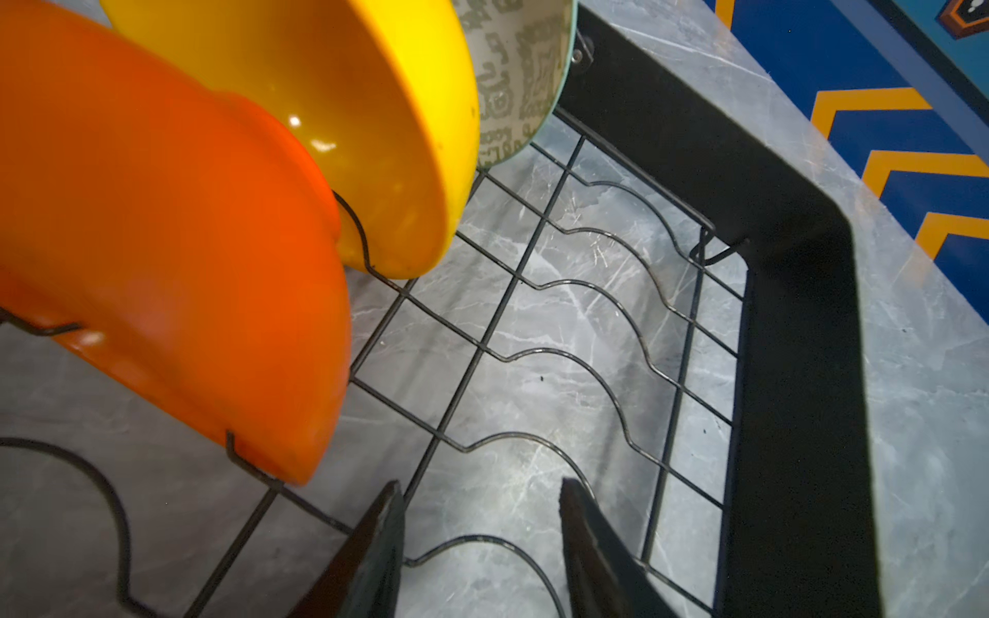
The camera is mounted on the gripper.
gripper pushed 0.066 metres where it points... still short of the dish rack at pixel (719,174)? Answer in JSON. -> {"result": true}
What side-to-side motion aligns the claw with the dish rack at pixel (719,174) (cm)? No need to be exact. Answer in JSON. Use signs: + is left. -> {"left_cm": -14}
